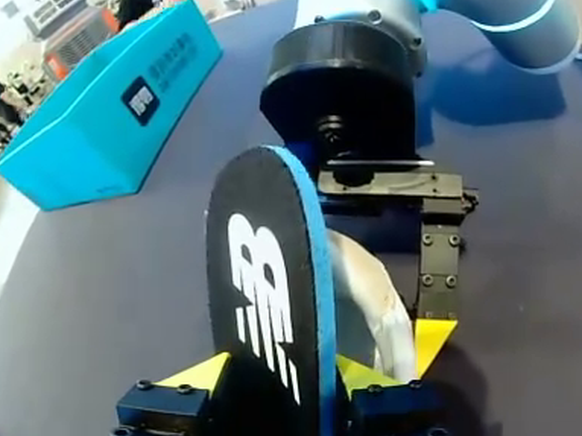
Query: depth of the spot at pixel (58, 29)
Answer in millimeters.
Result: I'd say 1940 millimeters.
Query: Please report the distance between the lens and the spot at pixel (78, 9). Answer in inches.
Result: It's 77.8 inches away.
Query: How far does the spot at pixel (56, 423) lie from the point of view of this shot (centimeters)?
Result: Maybe 21.3 centimeters.
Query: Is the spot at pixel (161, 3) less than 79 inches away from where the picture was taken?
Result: yes
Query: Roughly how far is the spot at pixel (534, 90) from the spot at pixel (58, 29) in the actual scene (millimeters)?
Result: Straight line: 3278 millimeters.
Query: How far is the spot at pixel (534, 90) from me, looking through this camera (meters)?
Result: 0.259 meters or so.
